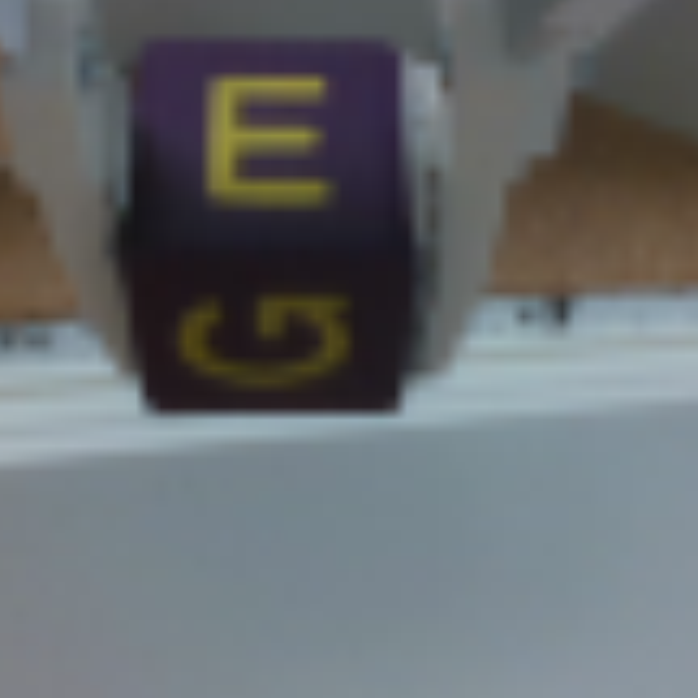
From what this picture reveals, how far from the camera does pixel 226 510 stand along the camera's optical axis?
307 mm

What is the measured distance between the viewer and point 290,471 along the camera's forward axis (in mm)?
308

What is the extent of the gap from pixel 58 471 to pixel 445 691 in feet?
0.443

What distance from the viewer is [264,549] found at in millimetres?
317

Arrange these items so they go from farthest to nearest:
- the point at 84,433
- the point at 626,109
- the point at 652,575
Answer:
the point at 626,109 → the point at 652,575 → the point at 84,433

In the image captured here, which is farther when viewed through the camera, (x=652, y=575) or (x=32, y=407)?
(x=652, y=575)

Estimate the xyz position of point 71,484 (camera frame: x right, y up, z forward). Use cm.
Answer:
(-5.9, -2.9, 28.8)

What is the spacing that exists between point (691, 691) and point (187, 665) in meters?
0.165

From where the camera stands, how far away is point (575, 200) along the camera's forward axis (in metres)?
0.449

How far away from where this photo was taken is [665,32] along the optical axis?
0.588 m

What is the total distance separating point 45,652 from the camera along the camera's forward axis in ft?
0.987

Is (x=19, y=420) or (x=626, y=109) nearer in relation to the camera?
(x=19, y=420)

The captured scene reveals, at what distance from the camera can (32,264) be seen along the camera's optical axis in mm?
339

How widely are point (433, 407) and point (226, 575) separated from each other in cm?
6.2

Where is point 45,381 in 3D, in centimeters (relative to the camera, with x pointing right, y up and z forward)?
(-6.7, -0.7, 29.7)

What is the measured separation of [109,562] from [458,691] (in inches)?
4.54

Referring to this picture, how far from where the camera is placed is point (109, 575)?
0.987 ft

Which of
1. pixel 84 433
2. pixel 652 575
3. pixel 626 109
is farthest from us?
pixel 626 109

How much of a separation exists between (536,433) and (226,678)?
95 mm

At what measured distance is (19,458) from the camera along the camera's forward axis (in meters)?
0.282

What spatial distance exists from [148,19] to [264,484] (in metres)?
0.316

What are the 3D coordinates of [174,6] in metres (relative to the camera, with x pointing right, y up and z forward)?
(-0.074, 0.145, 0.569)
